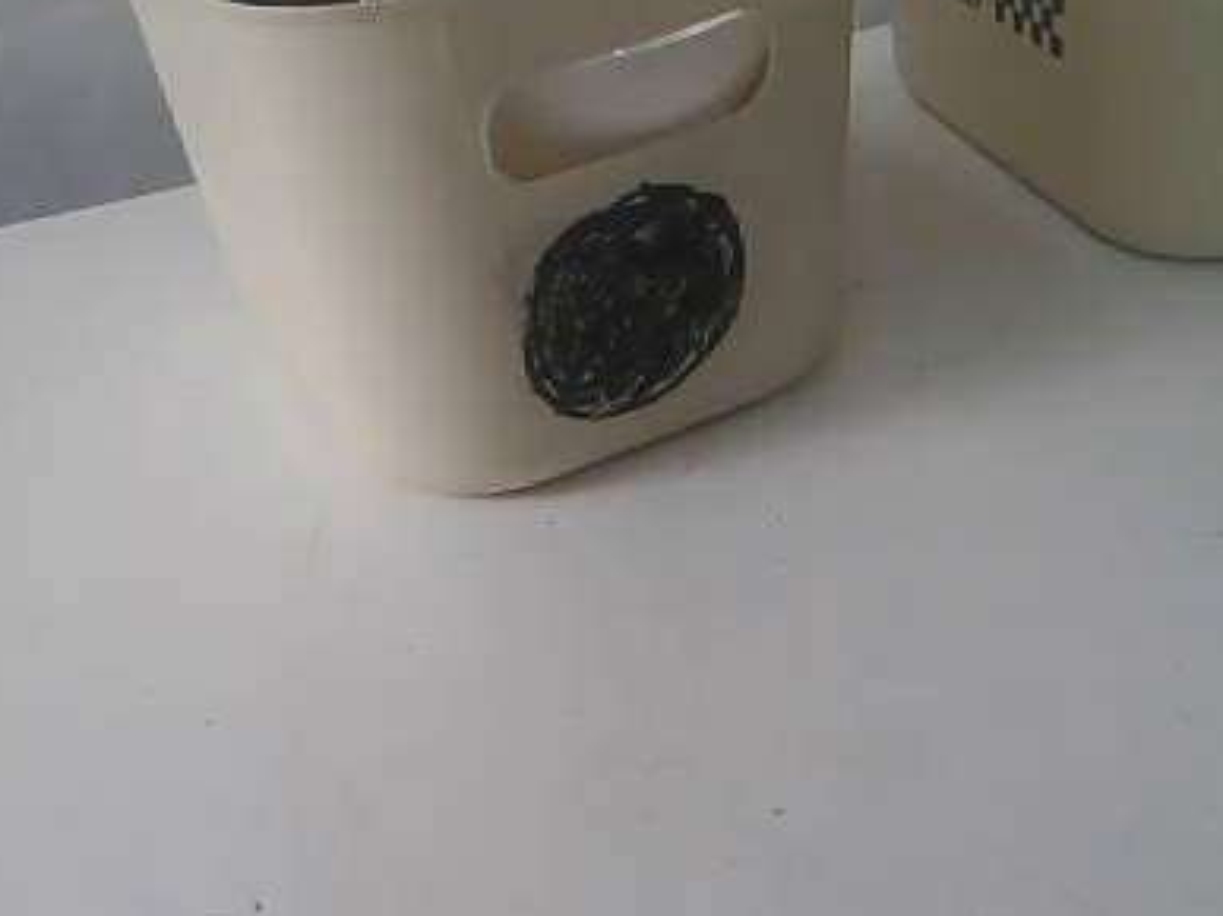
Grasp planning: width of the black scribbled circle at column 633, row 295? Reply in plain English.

My estimate is 6.9 centimetres.

